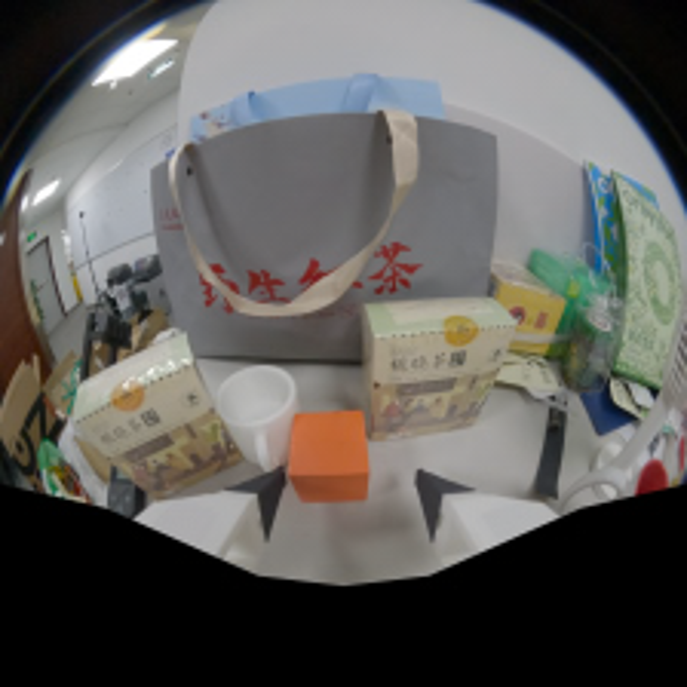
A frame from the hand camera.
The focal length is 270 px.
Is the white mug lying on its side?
No, the white mug is standing upright.

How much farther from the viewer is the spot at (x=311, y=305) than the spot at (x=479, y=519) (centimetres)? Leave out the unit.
11.0

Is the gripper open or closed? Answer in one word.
Open

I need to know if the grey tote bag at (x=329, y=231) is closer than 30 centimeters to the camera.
yes

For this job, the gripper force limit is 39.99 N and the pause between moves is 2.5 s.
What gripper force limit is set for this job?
The gripper force limit is 39.99 N.

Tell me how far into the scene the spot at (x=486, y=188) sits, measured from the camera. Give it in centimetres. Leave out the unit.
15.7

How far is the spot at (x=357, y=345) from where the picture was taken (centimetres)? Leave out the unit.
25.7

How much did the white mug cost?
Can't tell from the photo.

